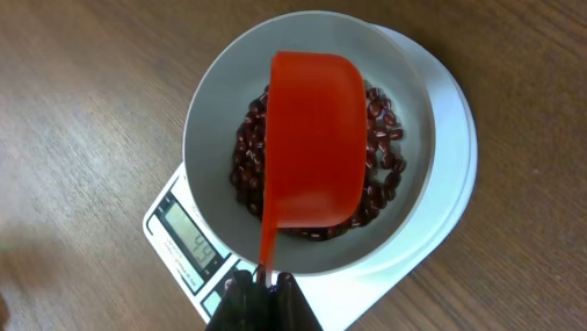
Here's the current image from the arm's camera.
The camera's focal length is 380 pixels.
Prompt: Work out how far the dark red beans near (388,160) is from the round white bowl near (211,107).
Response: About 0.096m

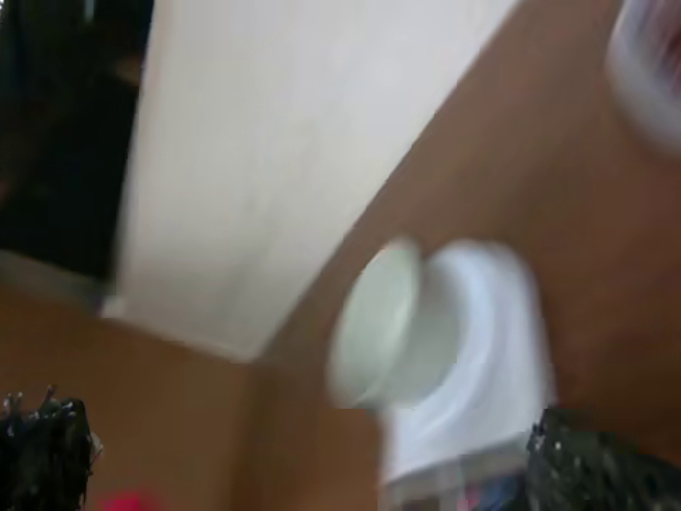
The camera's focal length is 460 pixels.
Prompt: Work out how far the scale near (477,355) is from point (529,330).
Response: About 0.035m

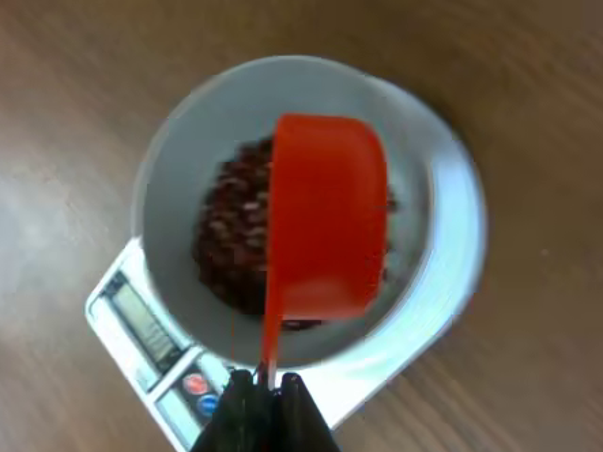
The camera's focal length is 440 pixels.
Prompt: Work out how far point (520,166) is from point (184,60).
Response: About 0.213m

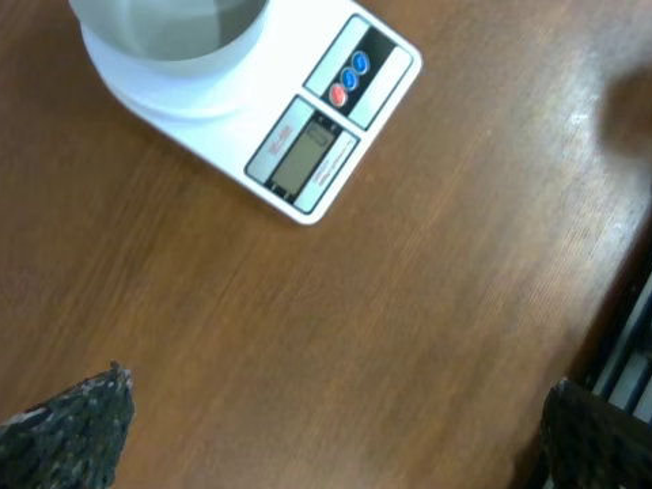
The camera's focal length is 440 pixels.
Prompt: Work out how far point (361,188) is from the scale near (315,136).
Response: About 0.051m

